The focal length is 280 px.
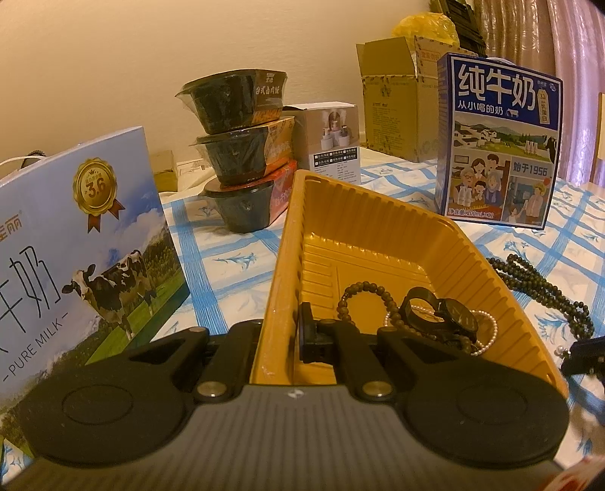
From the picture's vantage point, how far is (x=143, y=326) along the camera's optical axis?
9.69 inches

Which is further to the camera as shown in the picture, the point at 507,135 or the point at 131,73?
the point at 131,73

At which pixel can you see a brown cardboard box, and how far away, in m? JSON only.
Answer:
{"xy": [397, 98], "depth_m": 0.749}

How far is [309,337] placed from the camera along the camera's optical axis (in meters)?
0.10

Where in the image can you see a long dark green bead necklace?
(545,291)

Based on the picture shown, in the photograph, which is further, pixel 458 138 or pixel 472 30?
pixel 472 30

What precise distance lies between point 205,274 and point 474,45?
77.98 inches

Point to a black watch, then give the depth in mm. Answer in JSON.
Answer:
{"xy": [449, 317], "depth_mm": 195}

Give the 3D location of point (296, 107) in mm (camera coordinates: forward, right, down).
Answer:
(497, 6, -251)

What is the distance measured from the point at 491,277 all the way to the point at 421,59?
722 mm

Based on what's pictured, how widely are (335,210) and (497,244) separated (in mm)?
267

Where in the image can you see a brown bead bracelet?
(362, 295)

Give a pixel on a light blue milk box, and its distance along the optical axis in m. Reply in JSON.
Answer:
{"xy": [76, 257], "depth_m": 0.172}

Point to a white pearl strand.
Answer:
(487, 332)

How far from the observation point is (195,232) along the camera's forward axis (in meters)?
0.47

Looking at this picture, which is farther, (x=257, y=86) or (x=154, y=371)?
(x=257, y=86)

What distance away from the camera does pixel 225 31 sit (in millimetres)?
828

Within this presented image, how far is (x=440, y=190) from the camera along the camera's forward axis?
1.440 feet

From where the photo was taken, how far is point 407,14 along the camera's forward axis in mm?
1052

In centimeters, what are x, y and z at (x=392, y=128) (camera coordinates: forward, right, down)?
(81.6, 31.6, -35.6)

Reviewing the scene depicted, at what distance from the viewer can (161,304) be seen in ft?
0.89

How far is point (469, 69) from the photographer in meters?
0.31

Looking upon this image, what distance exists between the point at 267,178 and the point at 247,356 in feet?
1.28
